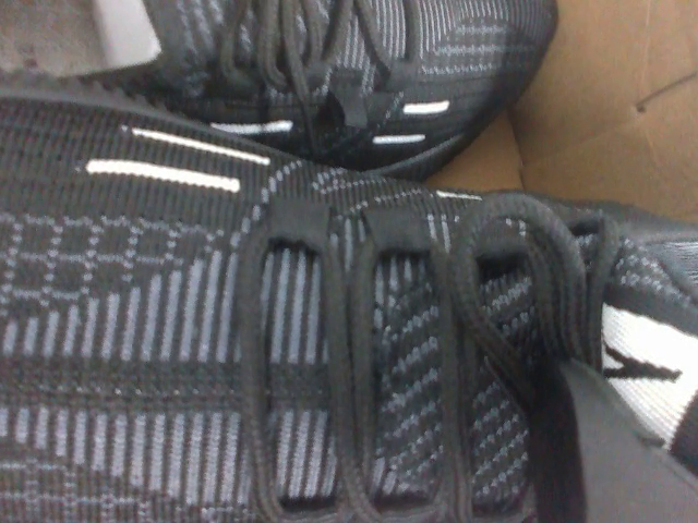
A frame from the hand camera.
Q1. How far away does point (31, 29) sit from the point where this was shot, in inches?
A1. roughly 8 in

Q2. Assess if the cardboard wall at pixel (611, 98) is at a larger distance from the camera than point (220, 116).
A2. yes

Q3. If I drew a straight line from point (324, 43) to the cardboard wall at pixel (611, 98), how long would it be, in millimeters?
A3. roughly 124 mm

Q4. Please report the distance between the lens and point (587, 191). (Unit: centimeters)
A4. roughly 26 cm

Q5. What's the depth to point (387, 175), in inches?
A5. roughly 9 in

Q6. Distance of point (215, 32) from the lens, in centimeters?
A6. roughly 14 cm

